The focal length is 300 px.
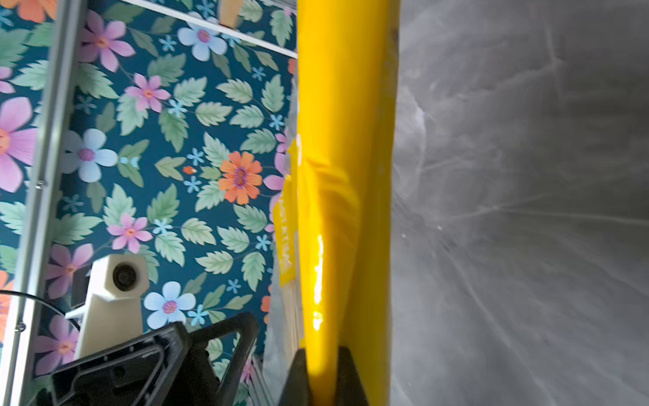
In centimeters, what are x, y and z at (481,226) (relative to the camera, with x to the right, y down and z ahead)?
(9.9, 1.3, 19.2)

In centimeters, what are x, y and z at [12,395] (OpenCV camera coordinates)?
(-48.4, 27.8, 46.8)

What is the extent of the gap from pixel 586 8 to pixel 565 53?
0.067 feet

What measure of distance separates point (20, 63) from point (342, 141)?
2.214 ft

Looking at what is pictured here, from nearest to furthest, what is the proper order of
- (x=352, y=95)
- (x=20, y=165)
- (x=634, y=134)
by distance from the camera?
(x=352, y=95) → (x=634, y=134) → (x=20, y=165)

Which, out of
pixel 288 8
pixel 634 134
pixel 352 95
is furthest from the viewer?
pixel 288 8

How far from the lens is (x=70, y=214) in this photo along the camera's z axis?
0.52 meters

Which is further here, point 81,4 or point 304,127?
point 81,4

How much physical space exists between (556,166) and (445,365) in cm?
13.7

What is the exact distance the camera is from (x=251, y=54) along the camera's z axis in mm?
635

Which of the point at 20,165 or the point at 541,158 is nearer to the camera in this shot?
the point at 541,158

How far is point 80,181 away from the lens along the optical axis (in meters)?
0.52

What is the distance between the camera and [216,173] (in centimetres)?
61.7

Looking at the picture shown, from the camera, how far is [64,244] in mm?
513

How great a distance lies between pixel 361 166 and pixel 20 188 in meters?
0.65

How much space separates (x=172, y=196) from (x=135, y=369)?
1.549ft

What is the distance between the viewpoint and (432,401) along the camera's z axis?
0.21 m

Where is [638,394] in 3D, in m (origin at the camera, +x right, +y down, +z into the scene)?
(0.125, 0.072, 0.124)

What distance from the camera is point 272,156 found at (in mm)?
664

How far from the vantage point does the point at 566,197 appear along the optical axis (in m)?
0.15

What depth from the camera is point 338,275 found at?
0.251 ft

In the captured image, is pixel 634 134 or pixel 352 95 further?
pixel 634 134

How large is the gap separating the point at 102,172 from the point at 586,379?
0.66 metres
